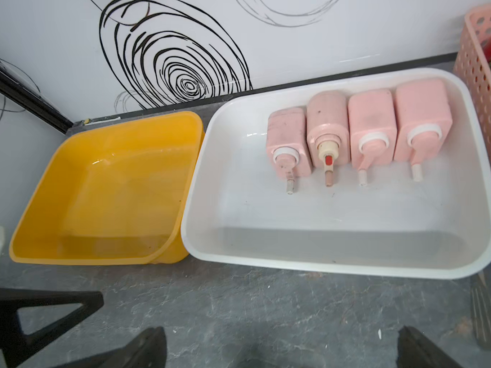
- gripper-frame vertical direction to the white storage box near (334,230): down
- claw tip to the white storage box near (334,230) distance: 250 millimetres
